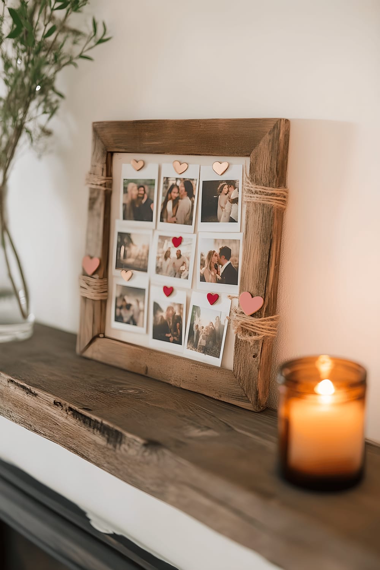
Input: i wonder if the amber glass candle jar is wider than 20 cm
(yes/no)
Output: No
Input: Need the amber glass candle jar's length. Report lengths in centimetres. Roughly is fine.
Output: 12
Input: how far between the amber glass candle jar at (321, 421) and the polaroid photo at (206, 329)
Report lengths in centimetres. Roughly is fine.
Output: 21
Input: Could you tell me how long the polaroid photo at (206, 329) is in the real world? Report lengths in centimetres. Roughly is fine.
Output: 7
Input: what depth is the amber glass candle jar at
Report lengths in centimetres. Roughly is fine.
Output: 66
